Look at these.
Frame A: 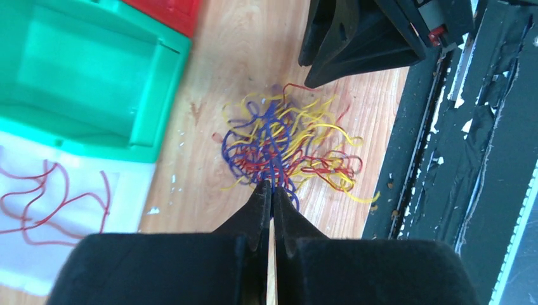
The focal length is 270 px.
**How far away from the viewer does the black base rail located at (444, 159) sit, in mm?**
288

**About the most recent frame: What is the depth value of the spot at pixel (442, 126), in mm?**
285

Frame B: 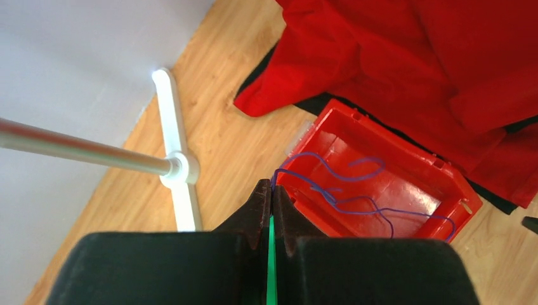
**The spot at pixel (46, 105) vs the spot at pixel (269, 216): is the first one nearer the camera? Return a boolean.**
false

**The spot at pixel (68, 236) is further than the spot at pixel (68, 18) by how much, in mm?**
154

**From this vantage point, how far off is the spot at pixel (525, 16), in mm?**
195

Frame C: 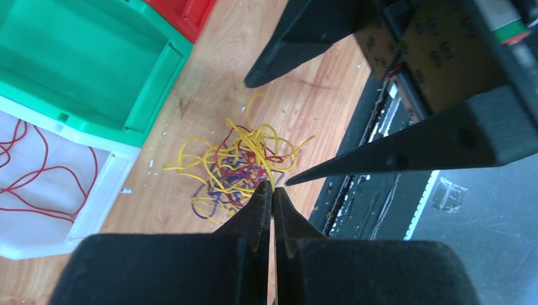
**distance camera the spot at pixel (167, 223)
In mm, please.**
330

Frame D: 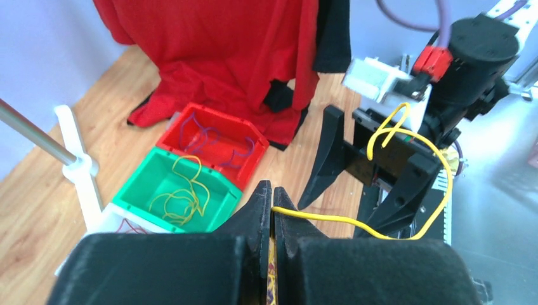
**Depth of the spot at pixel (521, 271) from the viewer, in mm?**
458

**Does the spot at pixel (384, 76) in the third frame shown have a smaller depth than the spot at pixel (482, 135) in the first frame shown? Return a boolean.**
true

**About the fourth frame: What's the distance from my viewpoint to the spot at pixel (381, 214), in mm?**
251

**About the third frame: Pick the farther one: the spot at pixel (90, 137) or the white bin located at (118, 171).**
white bin located at (118, 171)

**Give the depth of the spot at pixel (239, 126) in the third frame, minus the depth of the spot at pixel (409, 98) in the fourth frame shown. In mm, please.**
122

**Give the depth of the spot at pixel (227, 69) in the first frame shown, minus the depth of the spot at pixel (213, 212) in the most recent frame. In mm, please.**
-239

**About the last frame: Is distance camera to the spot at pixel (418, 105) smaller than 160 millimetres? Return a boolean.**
false

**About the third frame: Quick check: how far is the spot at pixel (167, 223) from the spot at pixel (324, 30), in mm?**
279

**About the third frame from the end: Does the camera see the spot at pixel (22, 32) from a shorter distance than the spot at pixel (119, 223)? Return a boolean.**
true

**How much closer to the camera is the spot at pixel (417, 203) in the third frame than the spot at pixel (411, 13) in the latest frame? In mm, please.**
246

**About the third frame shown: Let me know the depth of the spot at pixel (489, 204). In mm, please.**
439

